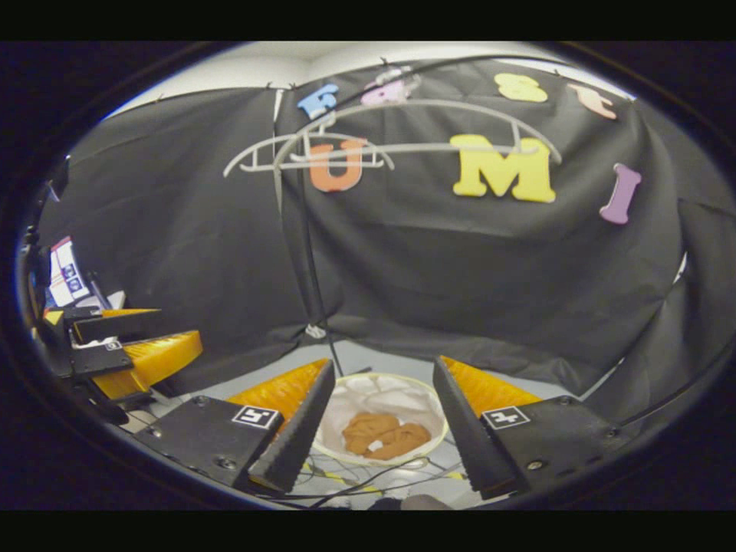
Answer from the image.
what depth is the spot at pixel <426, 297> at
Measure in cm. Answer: It's 111.6cm away.
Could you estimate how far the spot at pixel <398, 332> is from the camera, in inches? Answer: About 52.1in from the camera.
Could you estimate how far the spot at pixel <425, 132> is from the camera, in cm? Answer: Close to 66.6cm.
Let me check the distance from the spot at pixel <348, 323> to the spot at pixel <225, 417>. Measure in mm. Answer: Straight line: 1320mm.
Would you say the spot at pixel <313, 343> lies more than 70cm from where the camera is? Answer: Yes
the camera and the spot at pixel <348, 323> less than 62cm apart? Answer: No
